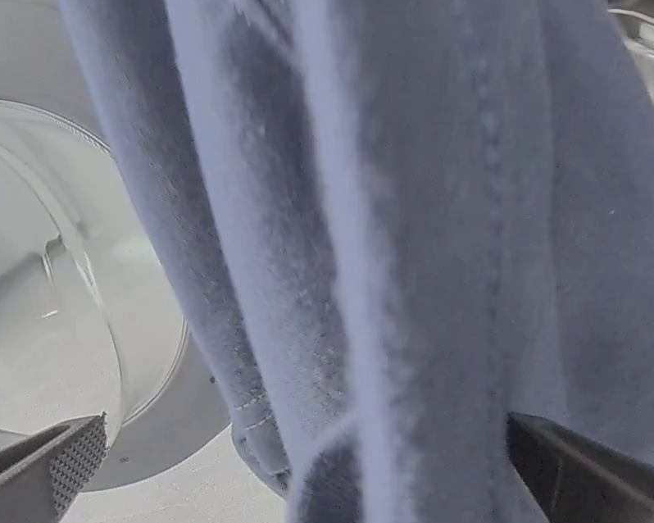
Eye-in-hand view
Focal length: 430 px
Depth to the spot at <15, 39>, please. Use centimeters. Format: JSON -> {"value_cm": 21.5}
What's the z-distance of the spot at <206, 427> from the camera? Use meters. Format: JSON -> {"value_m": 0.372}
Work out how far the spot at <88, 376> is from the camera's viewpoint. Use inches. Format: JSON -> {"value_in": 12.6}
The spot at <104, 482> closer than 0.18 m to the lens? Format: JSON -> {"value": false}
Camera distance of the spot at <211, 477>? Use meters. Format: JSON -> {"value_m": 0.667}
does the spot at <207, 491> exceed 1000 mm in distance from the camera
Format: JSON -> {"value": false}
